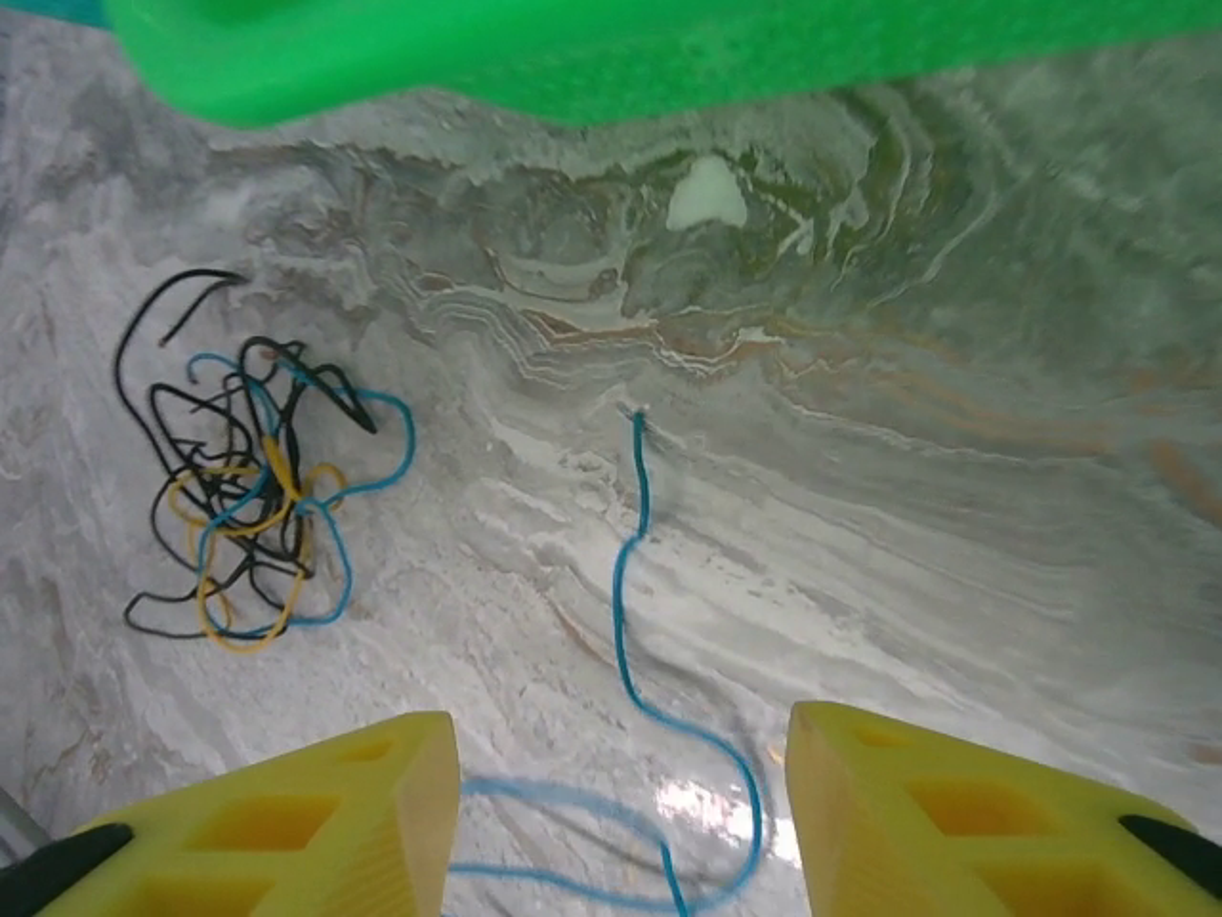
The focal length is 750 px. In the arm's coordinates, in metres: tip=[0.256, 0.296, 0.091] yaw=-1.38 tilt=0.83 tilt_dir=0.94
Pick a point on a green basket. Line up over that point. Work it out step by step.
Green basket: pixel (235, 62)
Spot straight below the gripper: (837, 664)
Gap right in the image ≈ -0.052 m
Gap up in the image ≈ 0.101 m
Image right, in the arm's axes = (cos(yaw), sin(yaw)) = (cos(-1.38), sin(-1.38)) = (0.190, -0.982)
Image up, in the arm's axes = (-sin(yaw), cos(yaw)) = (0.982, 0.190)
Move = gap right · image right + gap up · image up = -0.052 · (0.190, -0.982) + 0.101 · (0.982, 0.190) = (0.089, 0.070) m
New position = tip + move = (0.256, 0.296) + (0.089, 0.070) = (0.345, 0.366) m
Distance to move = √(0.089² + 0.070²) = 0.113 m
Lined up to begin with (within 0.02 m)? 0.113 ≥ 0.02, so no
